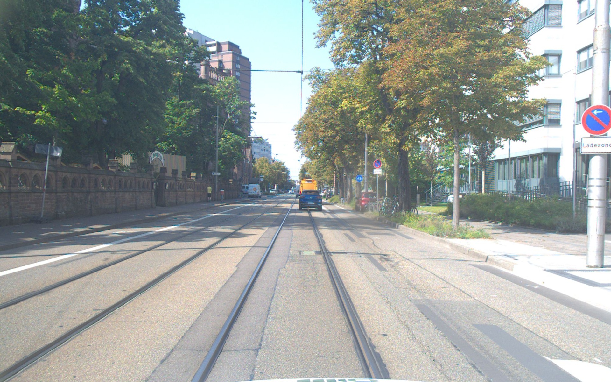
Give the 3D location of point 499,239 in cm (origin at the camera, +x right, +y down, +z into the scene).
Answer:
(634, 164, 1724)

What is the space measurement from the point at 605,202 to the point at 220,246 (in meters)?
17.7

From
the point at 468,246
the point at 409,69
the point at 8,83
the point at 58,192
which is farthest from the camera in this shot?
the point at 58,192

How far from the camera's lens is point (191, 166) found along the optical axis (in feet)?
201

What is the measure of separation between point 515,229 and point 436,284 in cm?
1419

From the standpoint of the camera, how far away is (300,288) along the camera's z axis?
8076 mm

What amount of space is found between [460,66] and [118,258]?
38.3 feet

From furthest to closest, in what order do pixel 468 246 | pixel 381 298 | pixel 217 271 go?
1. pixel 468 246
2. pixel 217 271
3. pixel 381 298

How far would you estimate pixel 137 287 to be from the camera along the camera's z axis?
810cm

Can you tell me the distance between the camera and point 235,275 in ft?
30.7

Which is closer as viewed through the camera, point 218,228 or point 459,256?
point 459,256

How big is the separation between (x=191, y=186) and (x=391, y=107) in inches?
1119

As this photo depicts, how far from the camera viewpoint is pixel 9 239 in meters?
15.1

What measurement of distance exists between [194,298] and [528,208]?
1973 cm

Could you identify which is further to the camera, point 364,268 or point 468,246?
point 468,246

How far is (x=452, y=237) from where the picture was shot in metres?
17.3

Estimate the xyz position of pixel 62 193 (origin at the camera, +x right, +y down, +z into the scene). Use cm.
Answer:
(-1074, 21, 2227)

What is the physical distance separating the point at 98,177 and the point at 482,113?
62.5 ft

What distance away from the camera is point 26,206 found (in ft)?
64.3

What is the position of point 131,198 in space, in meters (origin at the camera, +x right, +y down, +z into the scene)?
(-11.01, 0.61, 31.68)

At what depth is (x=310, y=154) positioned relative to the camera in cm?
7266

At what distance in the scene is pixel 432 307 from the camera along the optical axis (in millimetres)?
7007
